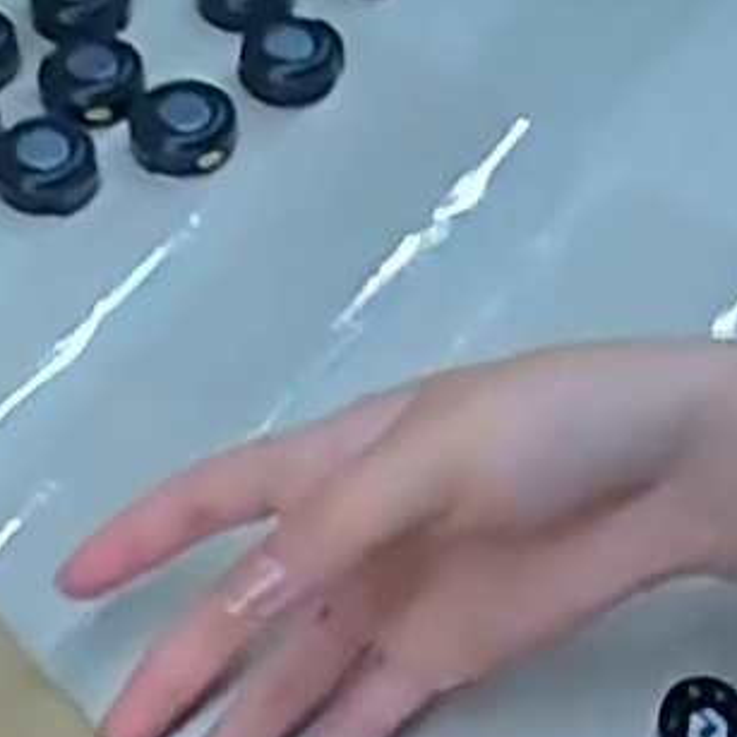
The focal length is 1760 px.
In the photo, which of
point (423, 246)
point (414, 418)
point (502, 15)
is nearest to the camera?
point (414, 418)

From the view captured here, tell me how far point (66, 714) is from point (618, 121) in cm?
25.1

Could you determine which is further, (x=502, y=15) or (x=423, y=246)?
(x=502, y=15)

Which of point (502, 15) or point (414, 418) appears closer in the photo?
point (414, 418)

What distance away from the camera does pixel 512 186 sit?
19.77 inches

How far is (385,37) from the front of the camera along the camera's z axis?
529mm

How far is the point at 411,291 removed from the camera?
0.482 m

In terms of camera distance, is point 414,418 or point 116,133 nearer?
point 414,418

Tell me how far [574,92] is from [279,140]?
0.093 meters

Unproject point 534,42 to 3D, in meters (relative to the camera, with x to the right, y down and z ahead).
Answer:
(0.051, -0.100, 0.543)

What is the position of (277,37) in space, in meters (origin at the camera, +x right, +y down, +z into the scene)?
(-0.027, -0.100, 0.525)

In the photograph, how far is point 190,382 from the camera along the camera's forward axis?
0.466 meters

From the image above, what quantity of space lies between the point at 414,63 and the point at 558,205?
0.061m

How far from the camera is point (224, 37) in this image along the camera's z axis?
0.525 metres

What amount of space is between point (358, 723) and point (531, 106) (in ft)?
0.693

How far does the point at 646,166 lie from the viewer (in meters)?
0.533

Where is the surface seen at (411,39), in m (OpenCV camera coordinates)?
(0.013, -0.099, 0.529)

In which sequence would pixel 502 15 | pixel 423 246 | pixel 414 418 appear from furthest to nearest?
pixel 502 15 → pixel 423 246 → pixel 414 418

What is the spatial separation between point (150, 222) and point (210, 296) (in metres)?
0.033

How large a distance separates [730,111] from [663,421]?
9.14 inches

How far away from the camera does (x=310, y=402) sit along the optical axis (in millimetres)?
475

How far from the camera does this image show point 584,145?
0.532 m

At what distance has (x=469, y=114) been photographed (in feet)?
1.707
